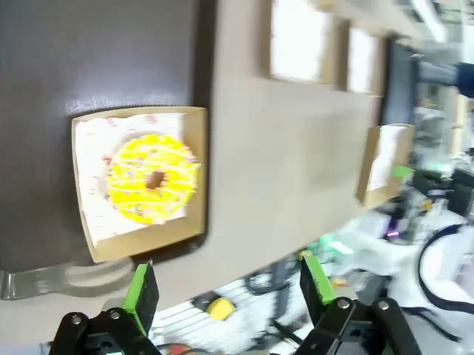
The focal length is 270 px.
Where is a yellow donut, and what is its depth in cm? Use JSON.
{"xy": [153, 178], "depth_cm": 25.5}
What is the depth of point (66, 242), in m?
0.246
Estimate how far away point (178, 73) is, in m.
0.269
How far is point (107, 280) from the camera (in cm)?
26.6
